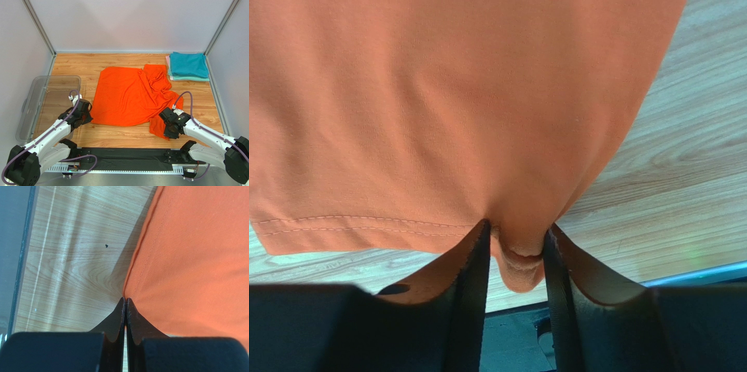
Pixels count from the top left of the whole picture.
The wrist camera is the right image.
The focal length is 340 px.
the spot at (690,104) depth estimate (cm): 11.5
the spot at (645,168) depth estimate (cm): 13.1
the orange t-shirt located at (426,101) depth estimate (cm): 11.8
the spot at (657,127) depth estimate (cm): 12.1
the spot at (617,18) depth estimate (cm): 9.9
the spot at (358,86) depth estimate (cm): 11.8
